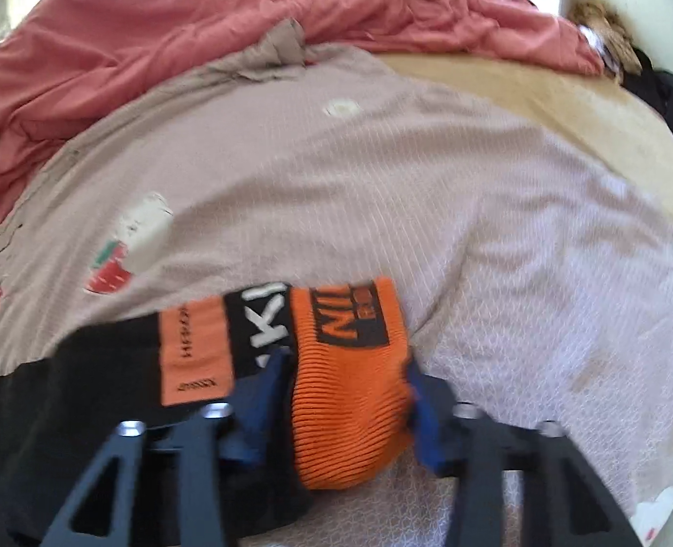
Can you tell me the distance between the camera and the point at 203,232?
17.0 centimetres

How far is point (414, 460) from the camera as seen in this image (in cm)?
9.6

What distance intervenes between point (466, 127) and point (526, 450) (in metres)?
0.21

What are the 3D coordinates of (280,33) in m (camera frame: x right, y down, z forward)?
(-0.084, -0.352, 0.328)

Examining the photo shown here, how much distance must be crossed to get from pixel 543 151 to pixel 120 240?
0.33 meters

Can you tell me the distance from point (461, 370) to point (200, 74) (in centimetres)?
46.6

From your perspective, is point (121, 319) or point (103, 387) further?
point (121, 319)

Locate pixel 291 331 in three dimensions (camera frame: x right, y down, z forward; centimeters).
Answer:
(-1.9, 2.4, 12.5)

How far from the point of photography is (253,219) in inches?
6.75

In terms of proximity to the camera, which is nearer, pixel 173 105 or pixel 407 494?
pixel 407 494

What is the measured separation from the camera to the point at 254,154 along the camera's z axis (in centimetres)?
21.7

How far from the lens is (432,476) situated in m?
0.09

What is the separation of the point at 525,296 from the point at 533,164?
11.3cm

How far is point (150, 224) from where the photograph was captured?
182 mm

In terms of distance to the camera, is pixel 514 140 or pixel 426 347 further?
pixel 514 140

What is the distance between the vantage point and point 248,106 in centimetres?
28.7

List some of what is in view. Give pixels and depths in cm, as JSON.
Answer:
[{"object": "orange cuff", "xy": [349, 397], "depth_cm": 10.1}]

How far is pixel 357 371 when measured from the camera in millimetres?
110
